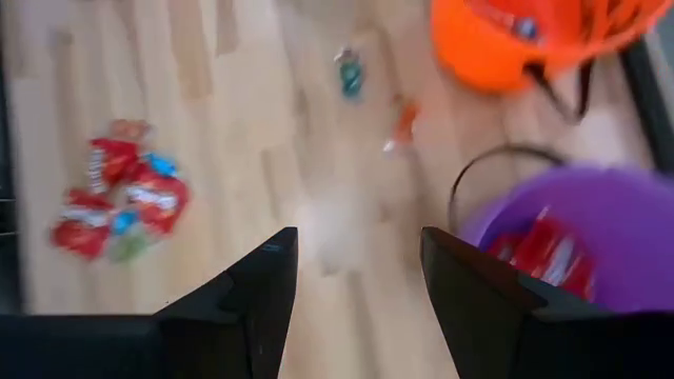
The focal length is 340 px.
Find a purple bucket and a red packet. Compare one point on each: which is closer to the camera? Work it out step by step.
Purple bucket: pixel (612, 204), depth ≈ 27.0 cm
Red packet: pixel (80, 232), depth ≈ 40.2 cm
Depths: 27.0 < 40.2
Closer: purple bucket
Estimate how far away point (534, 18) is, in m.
0.369
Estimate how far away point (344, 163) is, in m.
0.387
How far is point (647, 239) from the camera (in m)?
0.262
